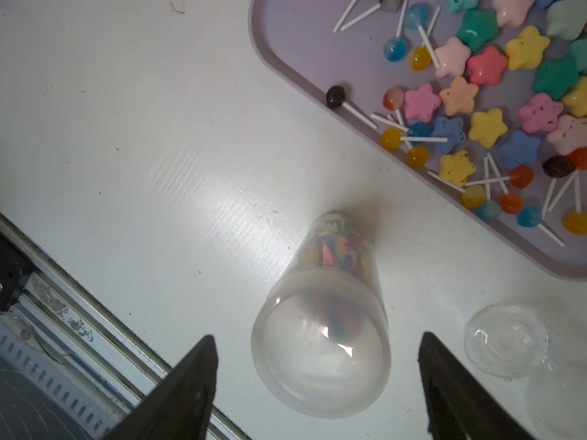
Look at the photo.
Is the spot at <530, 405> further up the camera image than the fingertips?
no
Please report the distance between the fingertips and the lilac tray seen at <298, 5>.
around 20.3cm
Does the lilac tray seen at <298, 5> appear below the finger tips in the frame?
no
